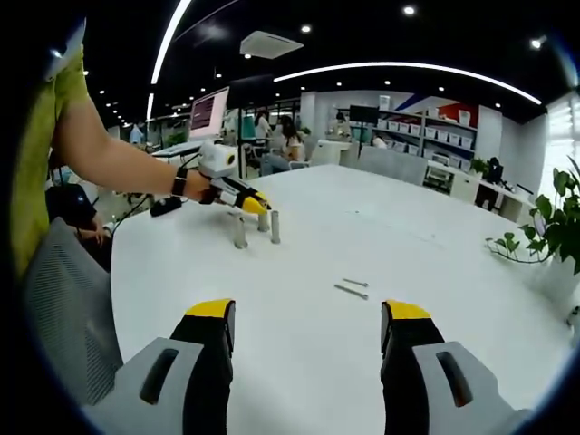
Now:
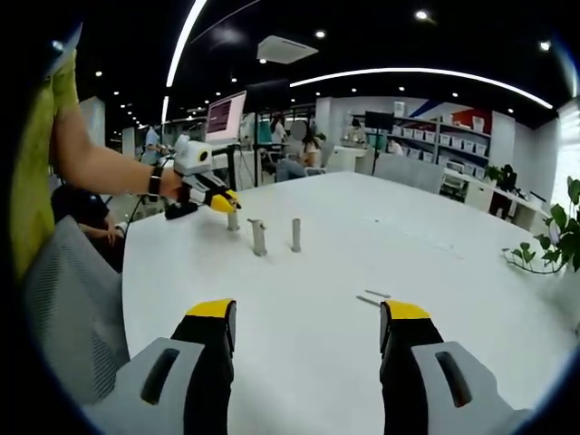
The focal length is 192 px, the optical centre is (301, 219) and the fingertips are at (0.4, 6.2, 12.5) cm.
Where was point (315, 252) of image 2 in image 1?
[296, 243]
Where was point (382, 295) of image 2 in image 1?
[361, 284]
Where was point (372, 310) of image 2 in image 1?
[352, 299]
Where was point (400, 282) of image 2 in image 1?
[383, 273]
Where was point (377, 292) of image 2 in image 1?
[355, 281]
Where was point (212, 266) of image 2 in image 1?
[196, 261]
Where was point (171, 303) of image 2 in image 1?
[160, 300]
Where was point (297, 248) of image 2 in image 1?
[277, 240]
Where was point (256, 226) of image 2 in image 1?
[236, 219]
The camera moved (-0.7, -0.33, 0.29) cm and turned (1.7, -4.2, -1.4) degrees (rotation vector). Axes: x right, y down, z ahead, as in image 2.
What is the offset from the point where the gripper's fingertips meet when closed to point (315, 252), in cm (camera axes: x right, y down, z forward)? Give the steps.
Same point in image 1: (296, 243)
Lens distortion: small
Without the rotation = (296, 243) rotated by (-1.7, 4.2, 1.4) degrees = (309, 249)
Shift in x = 309 − 315 = -6 px, too small to triangulate
Depth by eye ≈ 35.7 cm
Right of the camera ≈ 2.8 cm
Down from the camera ≈ 6.2 cm
From the fingertips = (right, down, depth) − fingertips = (2.8, 6.2, 35.7) − (0.4, 6.2, 12.5) = (2.4, 0.0, 23.2) cm
Between the fingers? no
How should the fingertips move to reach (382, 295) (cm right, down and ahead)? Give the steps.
Same point in image 1: (361, 284)
Lens distortion: too large to triangulate
Depth by eye ≈ 24.9 cm
Right of the camera ≈ 12.0 cm
Down from the camera ≈ 11.3 cm
From the fingertips = (right, down, depth) − fingertips = (12.0, 11.3, 24.9) − (0.4, 6.2, 12.5) = (11.6, 5.1, 12.4) cm
Between the fingers? no
